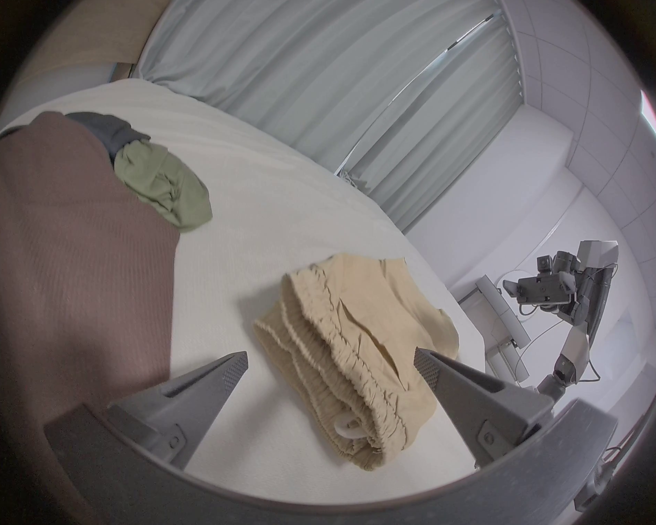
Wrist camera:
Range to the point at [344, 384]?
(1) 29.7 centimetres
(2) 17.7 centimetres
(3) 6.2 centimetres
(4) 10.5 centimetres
4

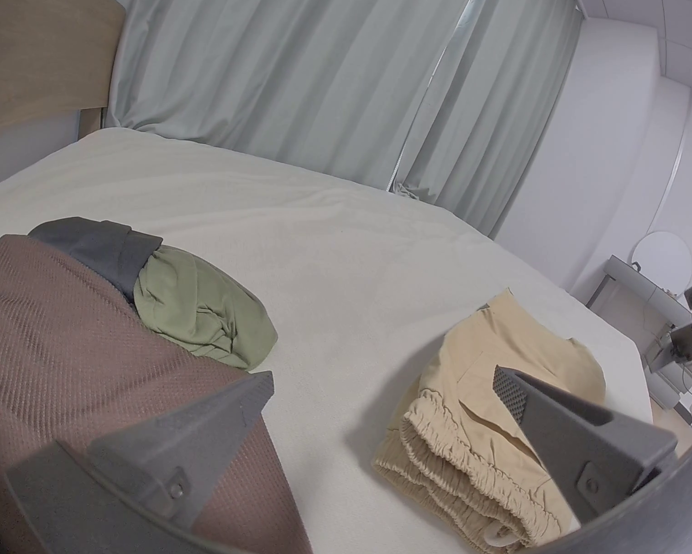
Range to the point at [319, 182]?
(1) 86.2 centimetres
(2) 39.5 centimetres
1

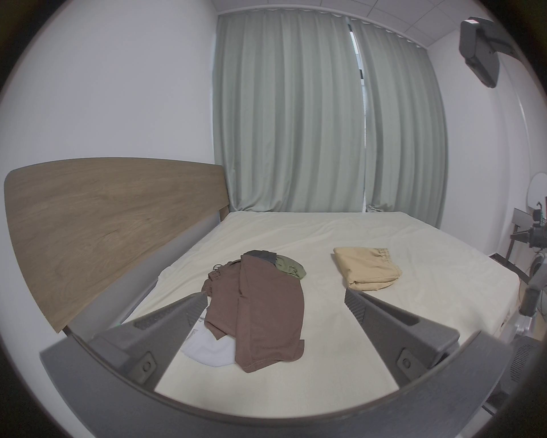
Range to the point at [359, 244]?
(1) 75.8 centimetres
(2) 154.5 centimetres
1

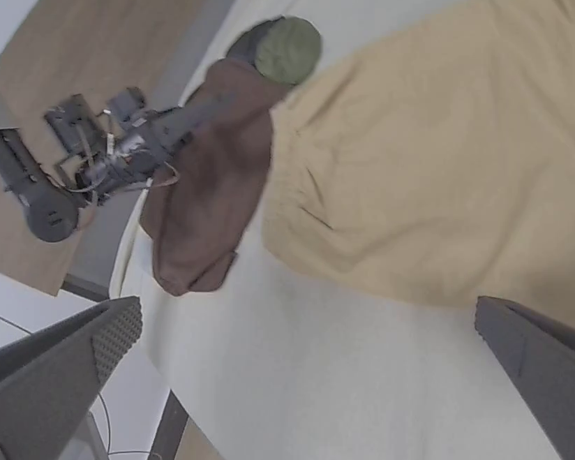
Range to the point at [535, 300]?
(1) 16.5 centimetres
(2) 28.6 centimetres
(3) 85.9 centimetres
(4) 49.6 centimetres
1

